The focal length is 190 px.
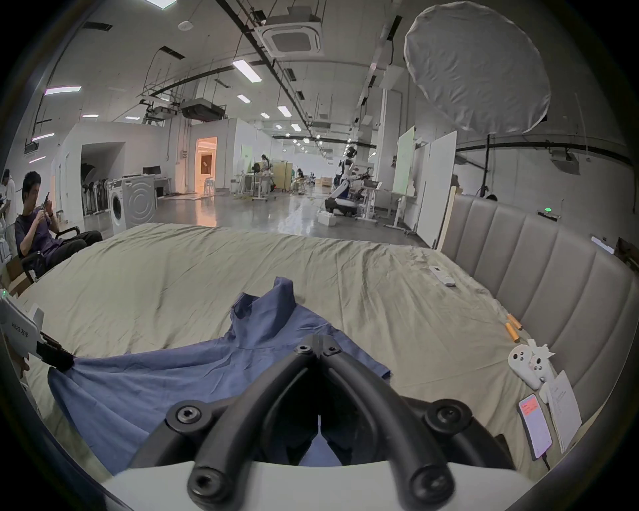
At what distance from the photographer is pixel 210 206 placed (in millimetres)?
4210

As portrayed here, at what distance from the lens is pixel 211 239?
77.7 centimetres

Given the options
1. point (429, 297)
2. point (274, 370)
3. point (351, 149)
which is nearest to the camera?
point (274, 370)

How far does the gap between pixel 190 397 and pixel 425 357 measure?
428 mm

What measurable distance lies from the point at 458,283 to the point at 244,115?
8.634m

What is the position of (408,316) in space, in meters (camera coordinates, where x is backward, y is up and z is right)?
(-0.429, -0.155, 0.225)

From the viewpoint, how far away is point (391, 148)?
485.6 cm

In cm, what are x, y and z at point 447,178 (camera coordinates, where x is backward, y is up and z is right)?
(-205.5, 105.7, 173.9)

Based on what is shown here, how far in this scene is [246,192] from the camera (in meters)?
5.946

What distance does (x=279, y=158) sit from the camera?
6593mm

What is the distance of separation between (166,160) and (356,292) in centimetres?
824.2

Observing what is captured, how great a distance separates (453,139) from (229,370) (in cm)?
302.2

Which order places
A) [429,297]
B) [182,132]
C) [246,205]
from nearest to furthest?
[429,297], [246,205], [182,132]

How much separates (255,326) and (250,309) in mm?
49

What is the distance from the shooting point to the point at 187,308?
36.0 centimetres

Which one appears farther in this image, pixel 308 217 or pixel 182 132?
pixel 182 132

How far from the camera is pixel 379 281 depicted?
0.586m

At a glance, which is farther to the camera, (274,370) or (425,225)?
(425,225)

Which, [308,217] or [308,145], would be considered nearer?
[308,217]

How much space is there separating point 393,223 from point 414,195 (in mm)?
825

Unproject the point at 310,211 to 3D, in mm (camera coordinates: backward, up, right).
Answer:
(-4228, 1002, -208)

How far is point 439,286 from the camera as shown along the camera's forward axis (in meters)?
0.580

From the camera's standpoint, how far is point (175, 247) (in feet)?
2.156
